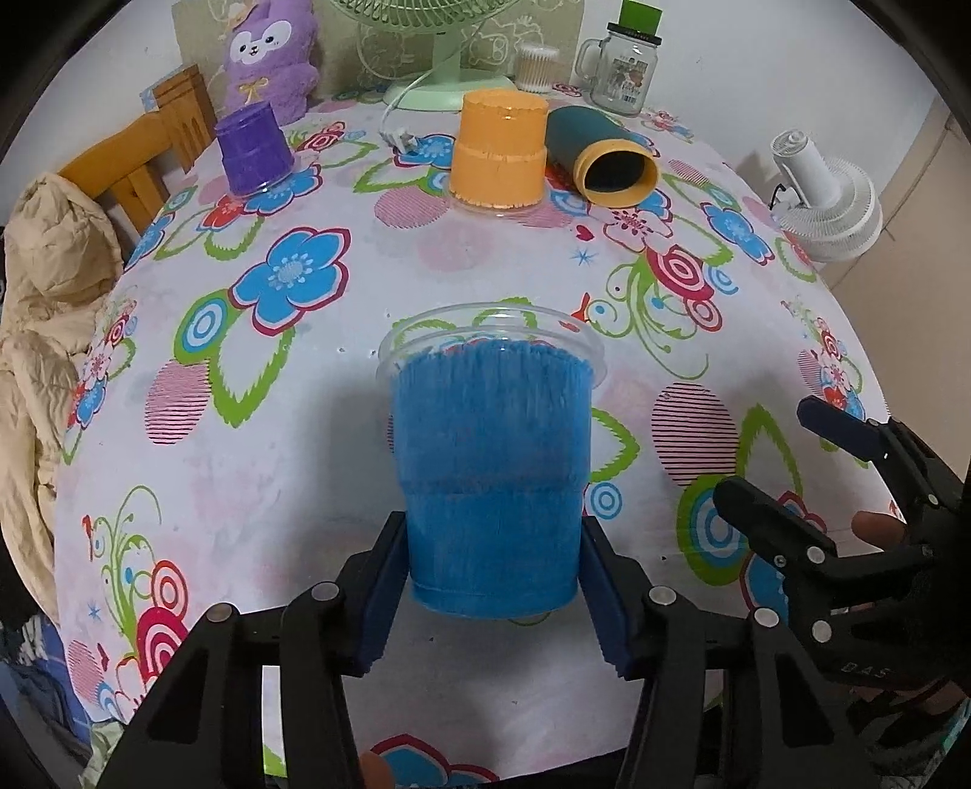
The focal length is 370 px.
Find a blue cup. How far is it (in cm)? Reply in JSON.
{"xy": [490, 385], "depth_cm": 9.3}
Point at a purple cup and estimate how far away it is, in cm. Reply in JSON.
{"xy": [258, 157], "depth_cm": 20.8}
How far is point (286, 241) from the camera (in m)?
0.212
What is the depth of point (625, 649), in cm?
6.5
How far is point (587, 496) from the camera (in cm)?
15.7
